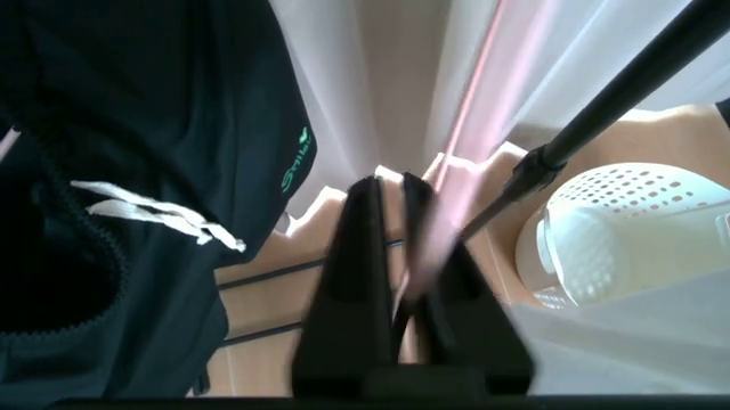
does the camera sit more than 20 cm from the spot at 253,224 yep
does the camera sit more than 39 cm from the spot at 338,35 yep
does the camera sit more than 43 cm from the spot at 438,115 yep
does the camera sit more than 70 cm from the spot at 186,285 nope
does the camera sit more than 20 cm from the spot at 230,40 yep
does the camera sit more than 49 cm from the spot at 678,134 yep
